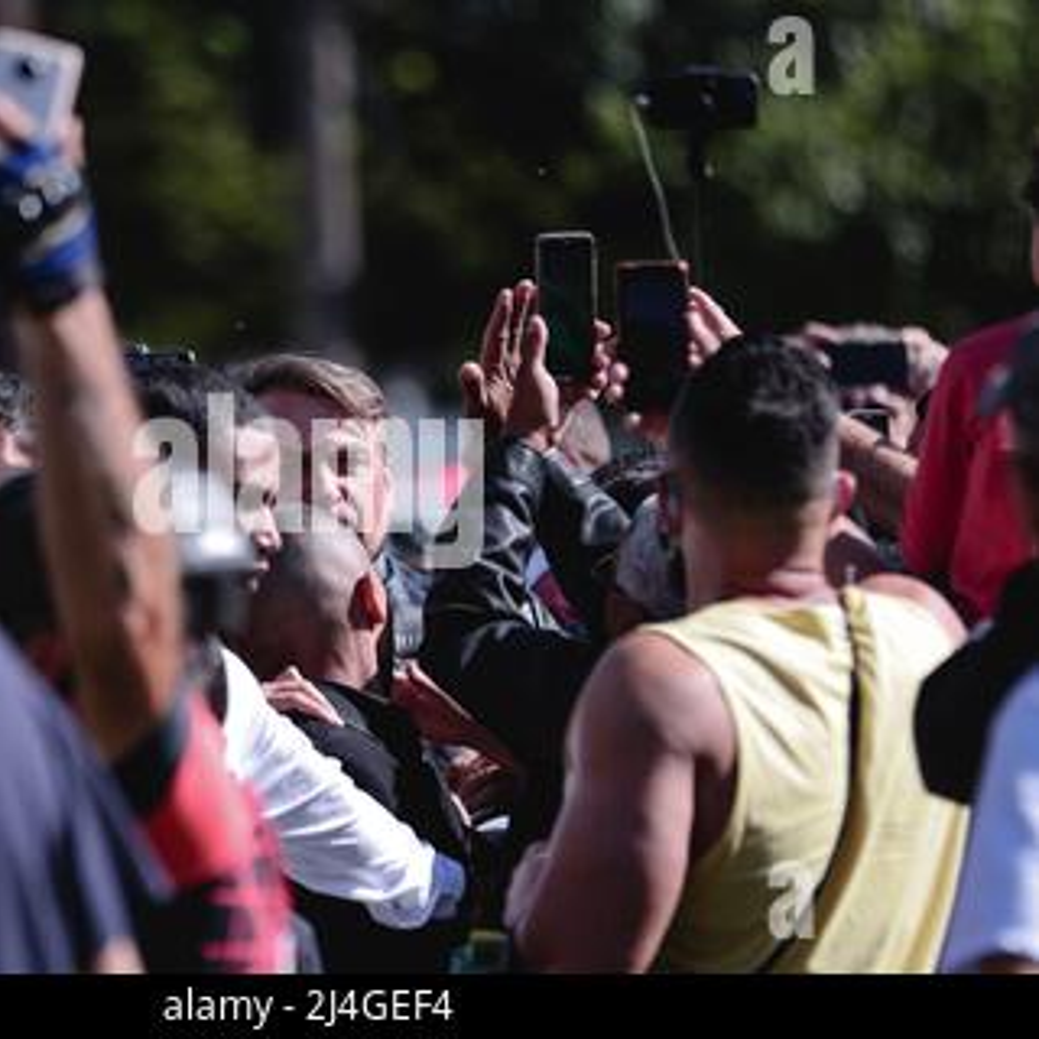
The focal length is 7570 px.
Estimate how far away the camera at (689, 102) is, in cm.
1290.6
